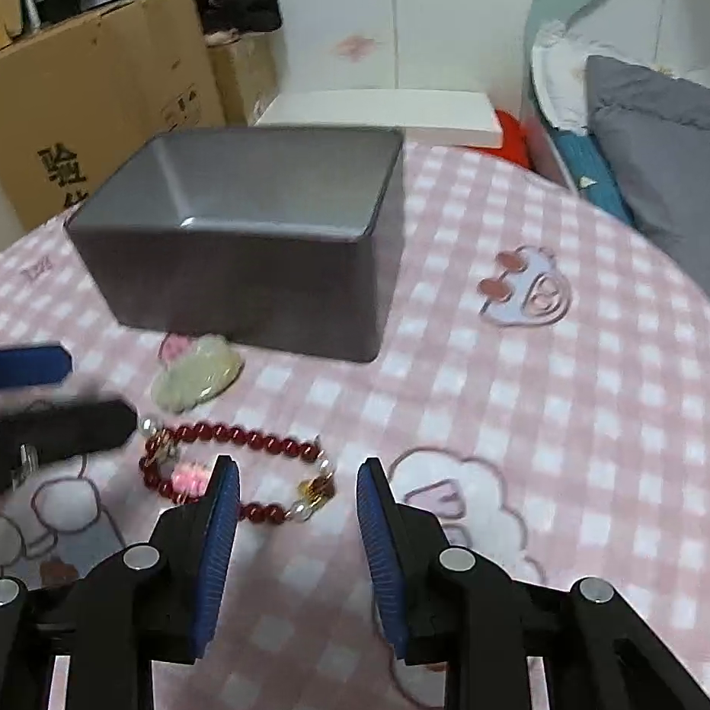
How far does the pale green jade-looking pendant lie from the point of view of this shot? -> approx. 20.3 cm
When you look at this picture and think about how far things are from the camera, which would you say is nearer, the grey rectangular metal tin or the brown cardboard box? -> the grey rectangular metal tin
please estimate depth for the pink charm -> approx. 17.2 cm
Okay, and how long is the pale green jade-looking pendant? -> approx. 4.3 cm
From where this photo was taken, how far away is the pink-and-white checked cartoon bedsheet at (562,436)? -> approx. 16.6 cm
